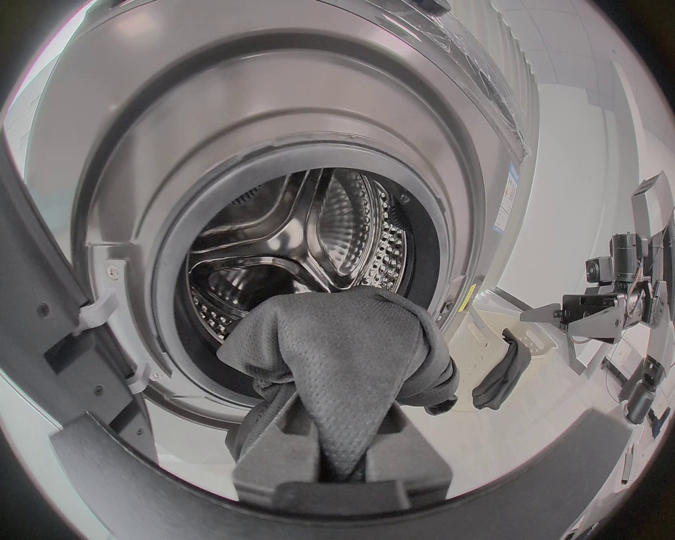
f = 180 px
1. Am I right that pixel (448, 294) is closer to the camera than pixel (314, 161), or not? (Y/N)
N.
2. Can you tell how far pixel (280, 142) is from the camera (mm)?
90 mm.
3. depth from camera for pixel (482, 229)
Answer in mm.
207 mm.
